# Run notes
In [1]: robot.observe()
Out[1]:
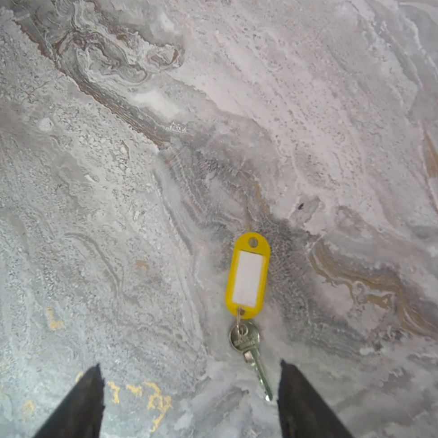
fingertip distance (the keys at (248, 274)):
0.10 meters
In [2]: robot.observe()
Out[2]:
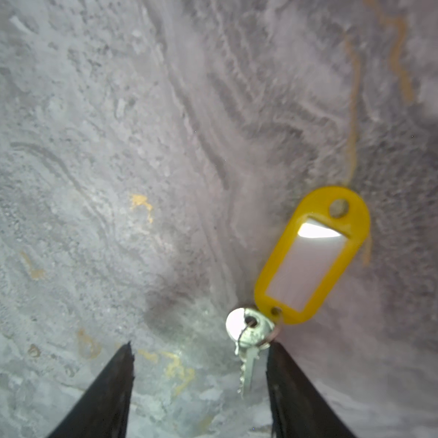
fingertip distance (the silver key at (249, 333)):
0.02 meters
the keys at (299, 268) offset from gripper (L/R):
right 0.03 meters
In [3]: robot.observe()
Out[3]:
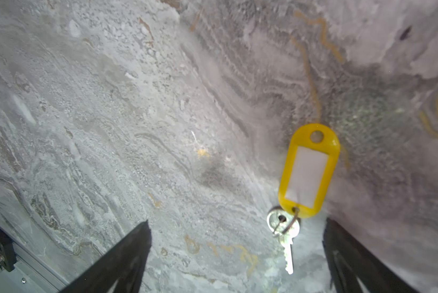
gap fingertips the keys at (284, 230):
0.03 meters
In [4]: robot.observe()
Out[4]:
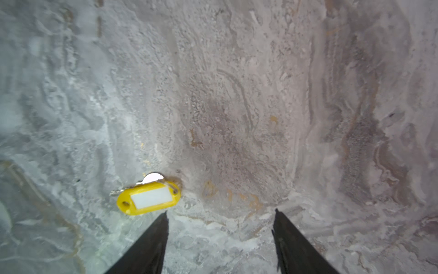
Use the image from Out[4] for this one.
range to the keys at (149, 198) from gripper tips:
0.06 meters
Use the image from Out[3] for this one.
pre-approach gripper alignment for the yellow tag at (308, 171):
right 0.04 meters; up 0.03 meters
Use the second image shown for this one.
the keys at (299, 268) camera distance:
0.08 meters
